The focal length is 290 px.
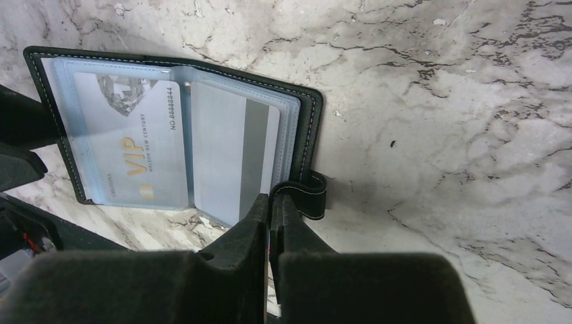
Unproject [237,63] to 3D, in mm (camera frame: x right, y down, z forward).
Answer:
(-25, -50, 146)

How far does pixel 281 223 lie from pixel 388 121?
0.064 m

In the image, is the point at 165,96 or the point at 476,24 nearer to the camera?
the point at 476,24

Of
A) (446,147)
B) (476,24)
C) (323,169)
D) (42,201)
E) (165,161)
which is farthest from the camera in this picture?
(42,201)

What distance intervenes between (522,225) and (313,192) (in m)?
0.089

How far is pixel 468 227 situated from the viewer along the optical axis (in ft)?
0.422

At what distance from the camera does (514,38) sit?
95 millimetres

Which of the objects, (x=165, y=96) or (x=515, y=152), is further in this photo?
(x=165, y=96)

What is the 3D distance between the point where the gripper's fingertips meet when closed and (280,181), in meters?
0.012

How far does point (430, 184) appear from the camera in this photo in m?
0.128

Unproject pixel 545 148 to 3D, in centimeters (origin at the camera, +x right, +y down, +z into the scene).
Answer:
(9.2, -0.6, 10.4)

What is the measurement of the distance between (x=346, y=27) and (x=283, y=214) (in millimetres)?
78

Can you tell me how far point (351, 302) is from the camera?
1.20 inches

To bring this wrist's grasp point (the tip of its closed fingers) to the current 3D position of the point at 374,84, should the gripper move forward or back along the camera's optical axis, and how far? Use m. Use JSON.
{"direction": "back", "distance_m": 0.028}

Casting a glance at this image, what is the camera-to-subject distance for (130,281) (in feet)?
0.104

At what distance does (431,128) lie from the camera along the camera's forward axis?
0.388ft

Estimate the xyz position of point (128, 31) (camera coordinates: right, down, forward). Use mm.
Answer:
(-94, -78, 171)

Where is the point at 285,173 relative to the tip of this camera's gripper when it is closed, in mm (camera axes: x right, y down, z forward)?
(5, -14, 5)

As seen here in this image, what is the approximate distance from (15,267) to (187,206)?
531 mm

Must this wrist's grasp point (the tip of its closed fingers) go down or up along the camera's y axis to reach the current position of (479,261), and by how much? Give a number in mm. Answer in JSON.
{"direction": "down", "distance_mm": 26}

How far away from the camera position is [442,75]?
10.9 centimetres

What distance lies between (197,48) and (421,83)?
4.40 inches

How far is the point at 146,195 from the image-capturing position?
19.9cm

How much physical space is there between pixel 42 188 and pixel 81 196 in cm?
19.3

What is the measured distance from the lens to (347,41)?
11.9 centimetres

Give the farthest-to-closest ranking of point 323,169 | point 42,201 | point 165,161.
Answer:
point 42,201, point 165,161, point 323,169

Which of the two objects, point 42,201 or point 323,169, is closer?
point 323,169
